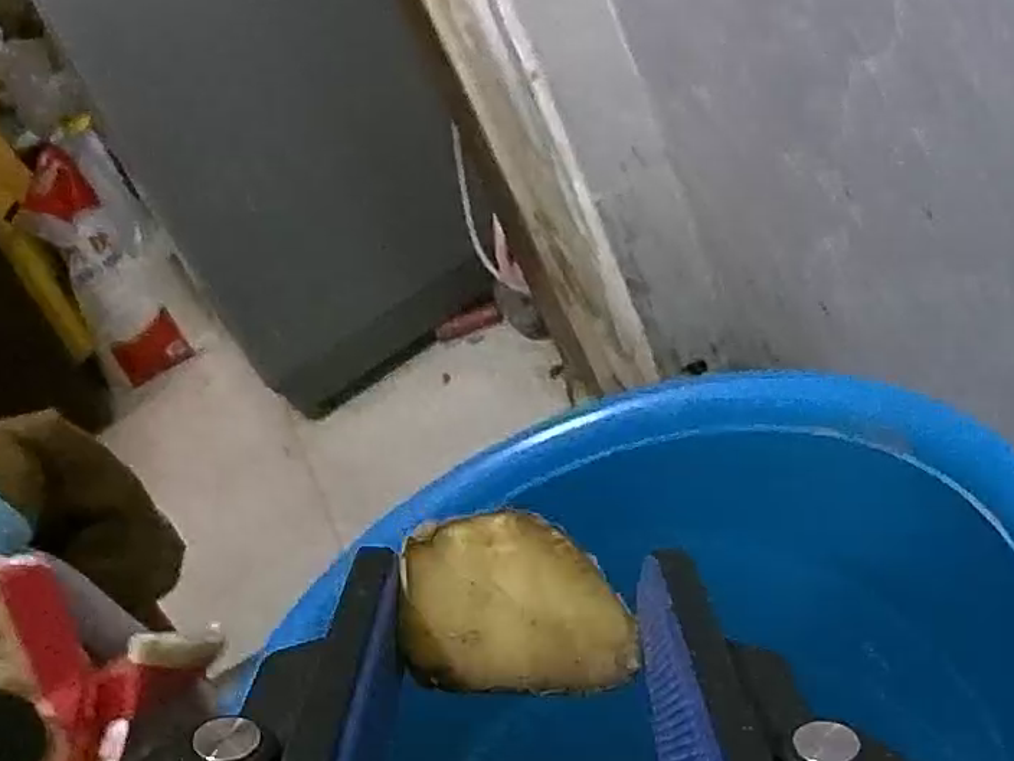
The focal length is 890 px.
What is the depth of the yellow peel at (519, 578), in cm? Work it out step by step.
Real size ≈ 2.6 cm
Opposite edges: (519, 509), (519, 693)
Apparent size = 693 - 509 = 184 px
Distance from the camera = focal length * real size / apparent size = 890 * 2.6 / 184 = 12.6 cm
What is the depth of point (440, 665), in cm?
11.3
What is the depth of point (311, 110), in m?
1.081
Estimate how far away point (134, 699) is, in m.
0.147
